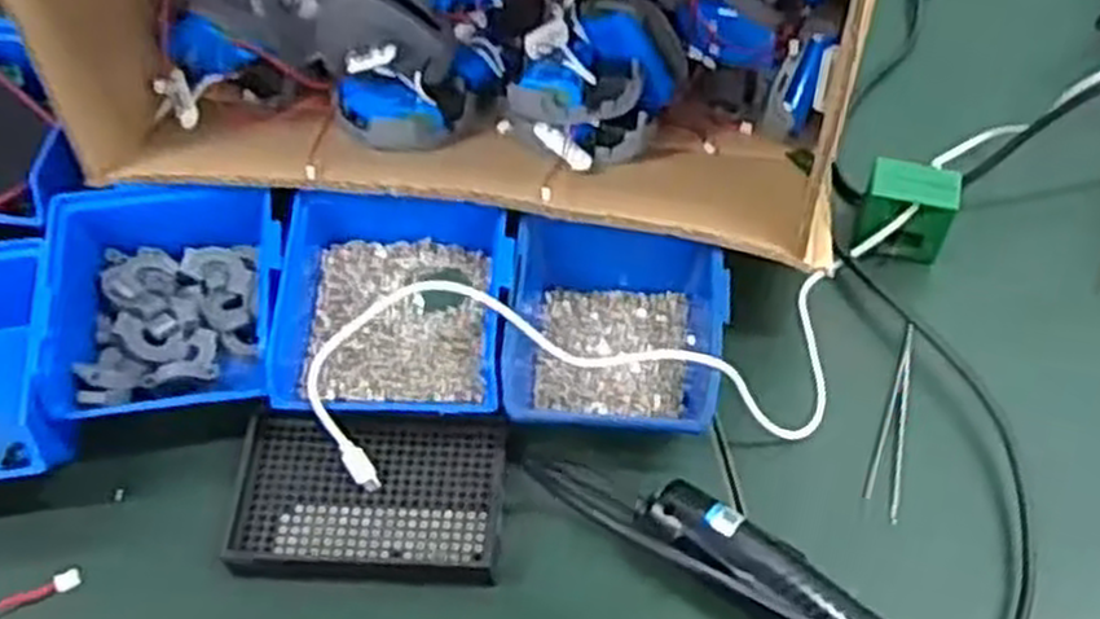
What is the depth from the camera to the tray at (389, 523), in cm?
53.8
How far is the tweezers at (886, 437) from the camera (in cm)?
58.1
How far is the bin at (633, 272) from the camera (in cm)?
57.2
